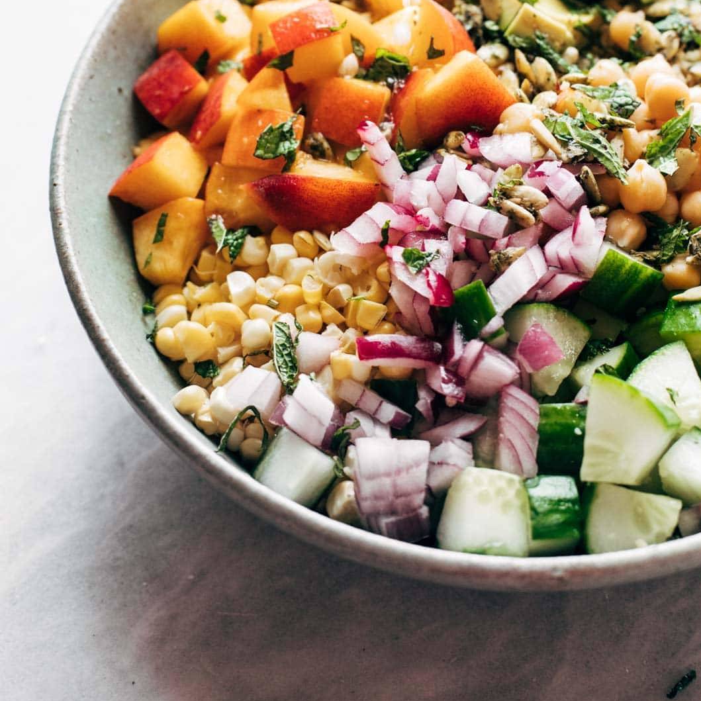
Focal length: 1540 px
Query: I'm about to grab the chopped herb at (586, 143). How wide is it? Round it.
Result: About 1 centimetre
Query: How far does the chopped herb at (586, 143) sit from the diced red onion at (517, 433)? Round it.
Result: About 8 centimetres
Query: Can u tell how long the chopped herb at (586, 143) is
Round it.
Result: About 3 centimetres
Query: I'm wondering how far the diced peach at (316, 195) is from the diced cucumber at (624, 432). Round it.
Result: About 11 centimetres
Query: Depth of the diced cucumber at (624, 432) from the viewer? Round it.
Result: About 37 centimetres
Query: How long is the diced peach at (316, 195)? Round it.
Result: About 3 centimetres
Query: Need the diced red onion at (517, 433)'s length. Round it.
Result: About 2 centimetres
